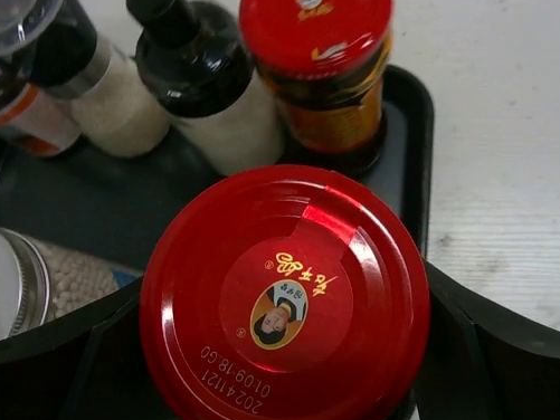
**Okay, the black tray at column 410, row 145 versus the black-capped bottle at column 196, row 67: which one's closer to the camera?**
The black-capped bottle, by the look of it.

**I wonder if the spot at column 398, row 103 is further away from the camera than the red-capped bottle at column 301, row 318. (Y/N)**
Y.

**How far into the scene is the spot at column 246, row 75, counting from the camera?**
Roughly 23 centimeters.

**In this image, which is closer: the spot at column 58, row 284 or the spot at column 512, row 76?**
The spot at column 58, row 284 is closer to the camera.

**What's the range from the camera to the spot at column 155, row 395?**
Estimated at 11 centimeters.

